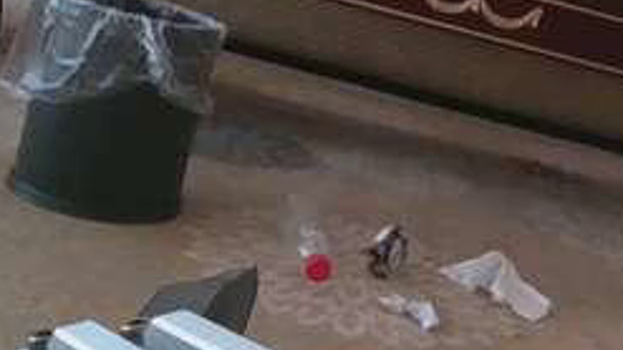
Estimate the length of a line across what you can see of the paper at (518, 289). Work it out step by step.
Physical size ≈ 13.0 cm
Endpoints: (467, 261), (551, 307)
Size in the image = √((551 − 467)² + (307 − 261)²) = 96 px
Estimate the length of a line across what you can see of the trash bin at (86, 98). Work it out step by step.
Physical size ≈ 24.6 cm
Endpoints: (1, 73), (192, 131)
Size in the image = √((192 − 1)² + (131 − 73)²) = 200 px
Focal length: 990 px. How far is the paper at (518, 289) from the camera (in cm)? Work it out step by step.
Depth = focal length × physical size ÷ size in the image = 990 × 13.0 ÷ 96 = 134.1 cm
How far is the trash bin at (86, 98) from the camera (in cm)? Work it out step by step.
Depth = focal length × physical size ÷ size in the image = 990 × 24.6 ÷ 200 = 121.8 cm
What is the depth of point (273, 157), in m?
1.772
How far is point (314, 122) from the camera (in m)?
2.191
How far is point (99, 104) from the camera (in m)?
1.187
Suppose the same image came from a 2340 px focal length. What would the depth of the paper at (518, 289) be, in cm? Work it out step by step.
Depth = focal length × physical size ÷ size in the image = 2340 × 13.0 ÷ 96 = 316.9 cm
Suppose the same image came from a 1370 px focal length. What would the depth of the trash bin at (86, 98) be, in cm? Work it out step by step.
Depth = focal length × physical size ÷ size in the image = 1370 × 24.6 ÷ 200 = 168.5 cm
